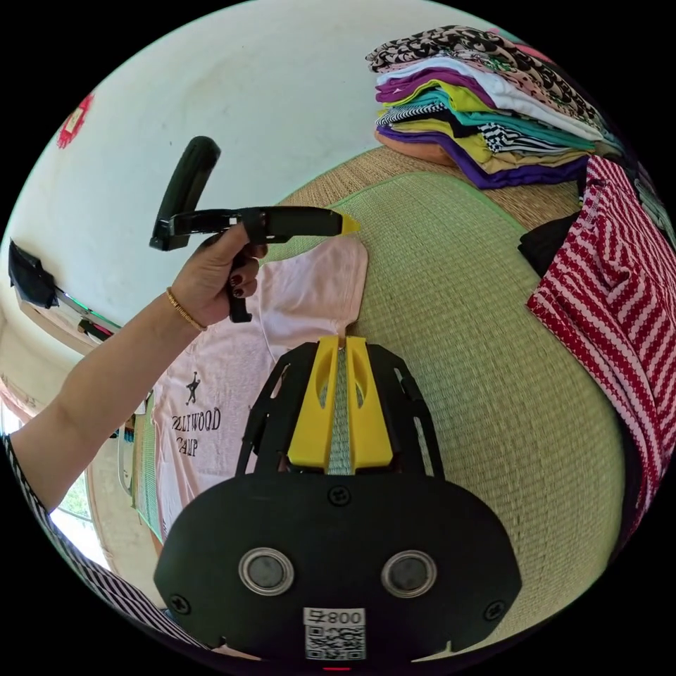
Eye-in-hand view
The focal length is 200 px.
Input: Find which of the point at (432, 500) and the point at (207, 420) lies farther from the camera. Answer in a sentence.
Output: Of the point at (432, 500) and the point at (207, 420), the more distant from the viewpoint is the point at (207, 420).
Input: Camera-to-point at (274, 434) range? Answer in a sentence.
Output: The camera sees the point at (274, 434) at a depth of 6.4 cm.
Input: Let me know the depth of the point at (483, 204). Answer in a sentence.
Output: The distance between the lens and the point at (483, 204) is 16.0 cm.
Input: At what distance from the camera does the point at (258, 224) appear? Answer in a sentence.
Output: The point at (258, 224) appears at a camera distance of 13.0 cm.
